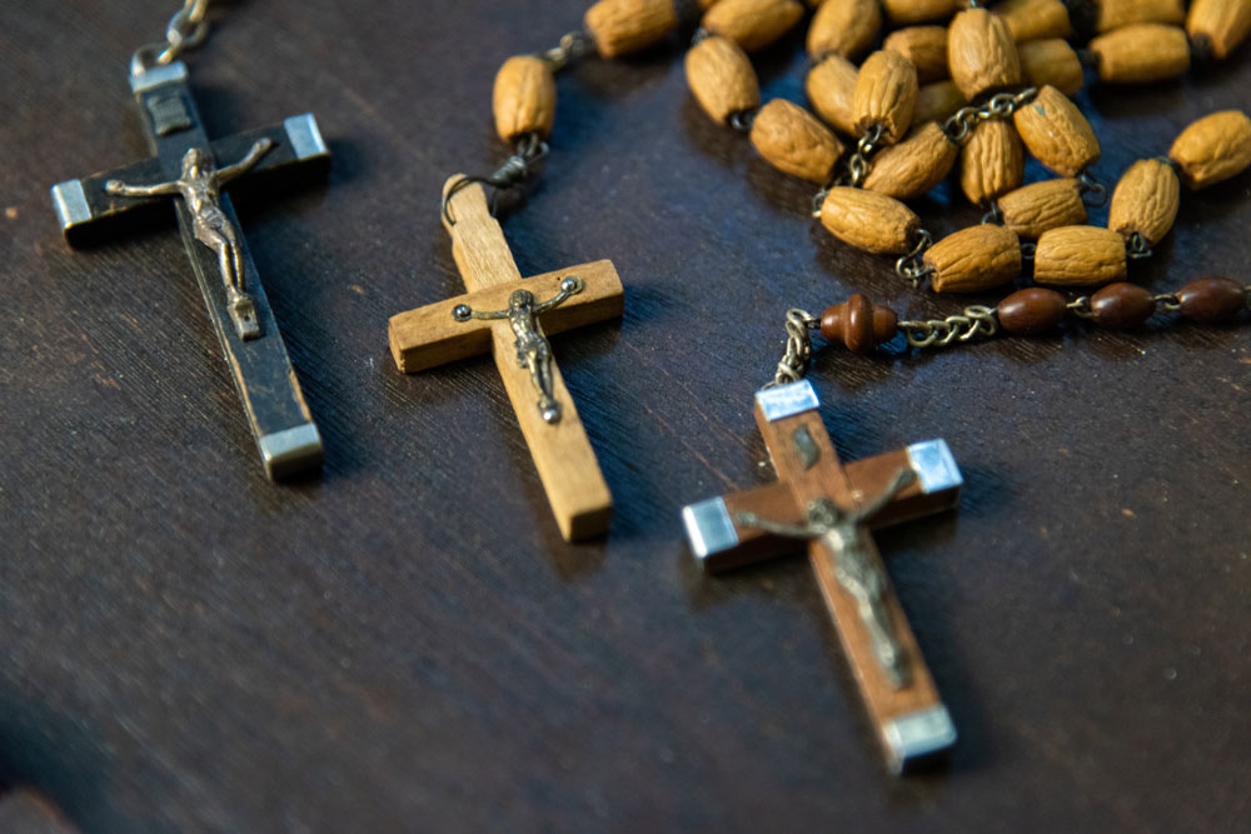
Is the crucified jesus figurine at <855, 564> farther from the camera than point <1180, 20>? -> no
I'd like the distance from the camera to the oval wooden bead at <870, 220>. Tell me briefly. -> Roughly 0.214 m.
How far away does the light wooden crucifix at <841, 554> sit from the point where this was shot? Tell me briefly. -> Roughly 0.188 m from the viewpoint.
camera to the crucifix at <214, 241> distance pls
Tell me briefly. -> 0.210 m, roughly.
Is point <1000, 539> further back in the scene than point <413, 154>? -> no
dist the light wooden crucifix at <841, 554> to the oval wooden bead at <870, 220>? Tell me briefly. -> About 0.045 m apart.
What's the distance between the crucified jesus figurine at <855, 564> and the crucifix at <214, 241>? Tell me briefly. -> It comes to 0.079 m.
